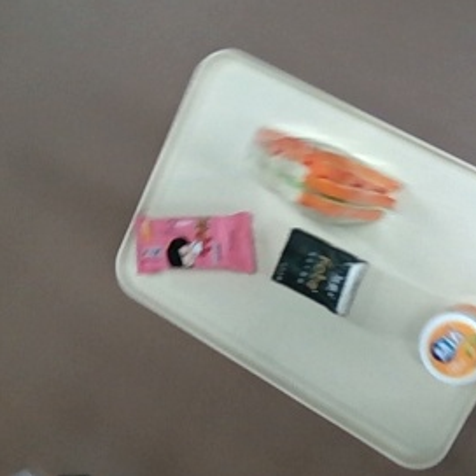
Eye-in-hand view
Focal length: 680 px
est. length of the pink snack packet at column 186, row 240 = 11.7 centimeters
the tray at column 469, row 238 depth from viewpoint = 59.3 centimeters
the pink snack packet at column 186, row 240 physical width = 4.8 centimeters
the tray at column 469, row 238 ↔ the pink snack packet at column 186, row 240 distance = 26.2 centimeters
